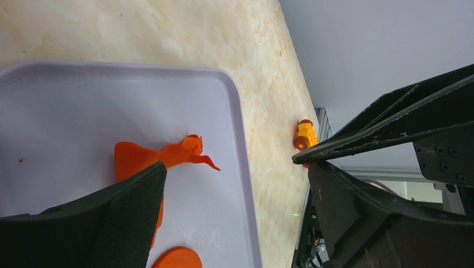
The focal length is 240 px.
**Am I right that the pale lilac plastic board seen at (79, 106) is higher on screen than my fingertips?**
yes

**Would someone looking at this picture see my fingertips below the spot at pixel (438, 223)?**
no

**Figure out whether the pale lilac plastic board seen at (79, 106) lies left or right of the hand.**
left

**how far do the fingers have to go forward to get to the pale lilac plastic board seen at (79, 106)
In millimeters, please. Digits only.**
27

